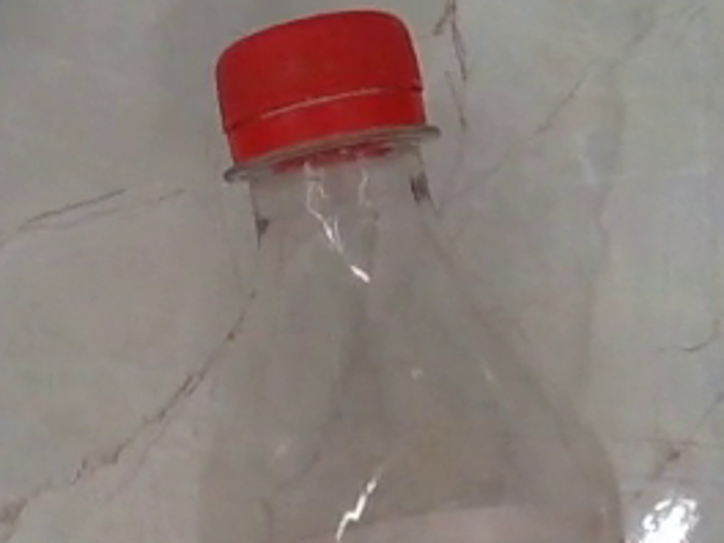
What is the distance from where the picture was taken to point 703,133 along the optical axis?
199 millimetres

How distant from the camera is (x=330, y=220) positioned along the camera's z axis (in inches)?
6.50

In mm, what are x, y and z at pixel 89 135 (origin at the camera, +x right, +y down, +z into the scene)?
(-49, -24, 193)

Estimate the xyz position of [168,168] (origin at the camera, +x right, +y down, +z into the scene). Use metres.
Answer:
(-0.035, -0.018, 0.193)

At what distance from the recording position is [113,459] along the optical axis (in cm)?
19.1

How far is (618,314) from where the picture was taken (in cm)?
19.7

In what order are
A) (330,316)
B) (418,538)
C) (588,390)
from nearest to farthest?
1. (418,538)
2. (330,316)
3. (588,390)

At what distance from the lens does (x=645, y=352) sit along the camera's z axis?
0.197m

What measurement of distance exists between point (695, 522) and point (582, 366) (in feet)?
0.114

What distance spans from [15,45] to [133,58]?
2.2cm

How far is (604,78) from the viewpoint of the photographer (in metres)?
0.198

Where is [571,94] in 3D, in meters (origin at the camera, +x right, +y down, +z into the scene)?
(0.036, -0.031, 0.198)

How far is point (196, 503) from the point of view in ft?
0.625

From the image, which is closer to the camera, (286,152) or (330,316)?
(286,152)

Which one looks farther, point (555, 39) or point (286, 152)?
point (555, 39)

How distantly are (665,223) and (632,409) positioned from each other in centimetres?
3.4

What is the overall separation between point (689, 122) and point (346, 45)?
0.250 ft

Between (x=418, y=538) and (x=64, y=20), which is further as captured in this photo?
(x=64, y=20)

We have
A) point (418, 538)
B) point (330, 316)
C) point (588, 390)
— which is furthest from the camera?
point (588, 390)

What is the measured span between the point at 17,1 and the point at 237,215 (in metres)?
0.055

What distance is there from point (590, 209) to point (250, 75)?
7.3cm

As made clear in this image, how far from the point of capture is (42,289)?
0.627ft

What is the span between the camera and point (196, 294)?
19.3cm
